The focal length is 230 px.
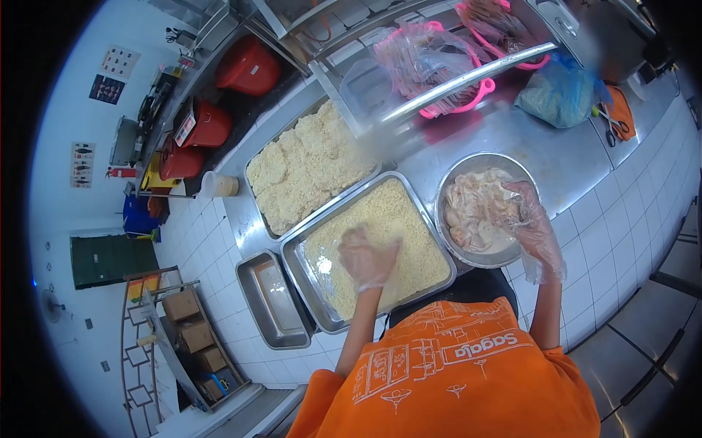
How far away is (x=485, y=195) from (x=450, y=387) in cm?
37.8

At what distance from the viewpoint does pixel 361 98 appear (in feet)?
1.655

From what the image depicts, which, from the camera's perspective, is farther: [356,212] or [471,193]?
[356,212]

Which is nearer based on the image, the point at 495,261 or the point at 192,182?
the point at 495,261

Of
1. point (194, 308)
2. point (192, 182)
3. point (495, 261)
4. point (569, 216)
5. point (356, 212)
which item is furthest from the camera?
point (192, 182)

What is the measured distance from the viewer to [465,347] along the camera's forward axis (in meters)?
0.215

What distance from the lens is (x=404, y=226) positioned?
504 mm

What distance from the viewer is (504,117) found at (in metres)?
0.470

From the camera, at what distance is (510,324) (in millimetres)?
223

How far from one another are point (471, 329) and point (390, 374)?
0.388 ft

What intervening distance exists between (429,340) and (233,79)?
72.18 inches

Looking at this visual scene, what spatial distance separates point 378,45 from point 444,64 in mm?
179

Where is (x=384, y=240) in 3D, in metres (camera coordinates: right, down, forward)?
(0.028, 0.051, 0.501)

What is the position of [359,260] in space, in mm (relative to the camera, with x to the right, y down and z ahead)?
(-25, 83, 434)

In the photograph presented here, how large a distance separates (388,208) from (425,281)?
7.52 inches

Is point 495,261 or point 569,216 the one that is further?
point 569,216

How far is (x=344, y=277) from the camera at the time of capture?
56.5cm

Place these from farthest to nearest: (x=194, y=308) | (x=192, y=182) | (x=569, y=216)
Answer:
(x=192, y=182) → (x=194, y=308) → (x=569, y=216)

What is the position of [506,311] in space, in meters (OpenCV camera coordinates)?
(0.192, 0.136, 0.261)

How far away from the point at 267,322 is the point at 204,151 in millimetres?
1858

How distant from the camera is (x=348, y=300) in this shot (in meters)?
0.561

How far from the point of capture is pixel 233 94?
1.532m

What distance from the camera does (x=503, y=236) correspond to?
440 mm
